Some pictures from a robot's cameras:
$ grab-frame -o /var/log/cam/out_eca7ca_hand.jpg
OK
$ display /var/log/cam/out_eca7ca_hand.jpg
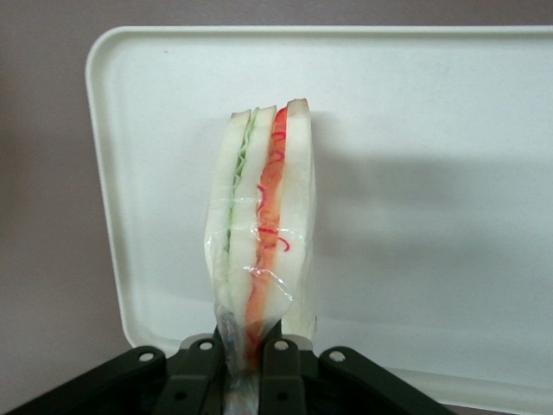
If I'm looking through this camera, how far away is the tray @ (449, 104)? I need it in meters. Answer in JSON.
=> {"answer_m": 0.205}
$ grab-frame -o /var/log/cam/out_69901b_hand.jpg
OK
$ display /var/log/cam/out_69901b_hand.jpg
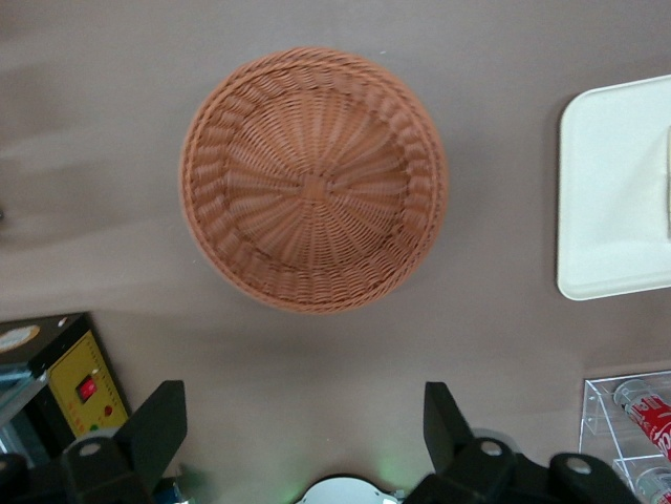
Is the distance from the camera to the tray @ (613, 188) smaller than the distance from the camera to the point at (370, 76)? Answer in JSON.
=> {"answer": false}
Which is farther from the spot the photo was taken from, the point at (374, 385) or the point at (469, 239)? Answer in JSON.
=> {"answer": "point at (374, 385)"}
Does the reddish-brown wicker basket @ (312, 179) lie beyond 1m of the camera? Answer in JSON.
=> {"answer": false}
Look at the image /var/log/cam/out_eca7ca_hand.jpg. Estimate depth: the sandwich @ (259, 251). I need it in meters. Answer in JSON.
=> {"answer_m": 0.138}
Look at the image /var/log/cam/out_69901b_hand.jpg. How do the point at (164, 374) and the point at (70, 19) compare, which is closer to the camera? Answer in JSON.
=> {"answer": "point at (70, 19)"}
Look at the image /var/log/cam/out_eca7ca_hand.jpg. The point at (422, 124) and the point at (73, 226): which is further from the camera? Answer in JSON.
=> {"answer": "point at (73, 226)"}
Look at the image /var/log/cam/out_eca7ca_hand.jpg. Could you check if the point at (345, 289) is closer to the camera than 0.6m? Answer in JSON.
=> {"answer": true}
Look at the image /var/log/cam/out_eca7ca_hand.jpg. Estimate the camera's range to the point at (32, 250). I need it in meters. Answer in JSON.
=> {"answer_m": 0.295}
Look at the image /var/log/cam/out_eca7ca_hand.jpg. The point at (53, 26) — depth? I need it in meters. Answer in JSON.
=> {"answer_m": 0.230}
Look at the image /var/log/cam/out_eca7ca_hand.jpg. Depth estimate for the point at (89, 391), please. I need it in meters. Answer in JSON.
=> {"answer_m": 0.093}
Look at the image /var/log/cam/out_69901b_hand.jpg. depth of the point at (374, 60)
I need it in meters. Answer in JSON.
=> {"answer_m": 0.443}
